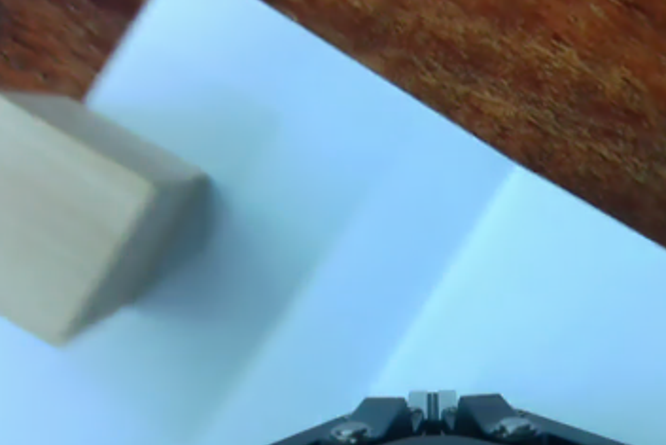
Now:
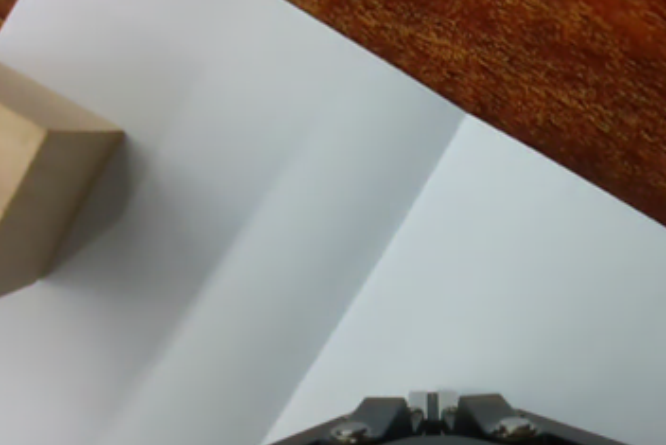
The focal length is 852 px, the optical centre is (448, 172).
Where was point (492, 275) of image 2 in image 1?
[537, 311]
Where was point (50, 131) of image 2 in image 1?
[155, 183]
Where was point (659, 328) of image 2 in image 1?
out of view
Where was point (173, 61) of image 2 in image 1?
[253, 114]
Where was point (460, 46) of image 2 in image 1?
[512, 104]
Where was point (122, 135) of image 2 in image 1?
[205, 178]
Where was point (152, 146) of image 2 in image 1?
[232, 189]
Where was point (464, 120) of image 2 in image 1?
[513, 170]
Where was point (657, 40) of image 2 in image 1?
out of view
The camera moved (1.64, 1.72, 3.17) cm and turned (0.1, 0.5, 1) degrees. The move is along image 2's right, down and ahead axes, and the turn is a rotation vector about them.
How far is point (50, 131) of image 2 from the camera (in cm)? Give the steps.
Match in image 1: (155, 183)
Lens distortion: small
Corrected for the turn = (155, 183) rotated by (-0.1, -0.5, -1) degrees = (147, 190)
Disparity in x = 147 - 50 = 97 px
Pixels from centre = 147 - 448 = -301 px
Depth = (focal length × move right - pixels from centre × move ahead) / disparity = (852 × 1.64 - (-301) × 3.17) / 97 = (1397.28 - (-954.17)) / 97 = 2351.45 / 97 = 24.2 cm
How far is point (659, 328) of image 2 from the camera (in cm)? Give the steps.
Match in image 1: out of view, so can't triangulate
Depth by eye ≈ 29.4 cm
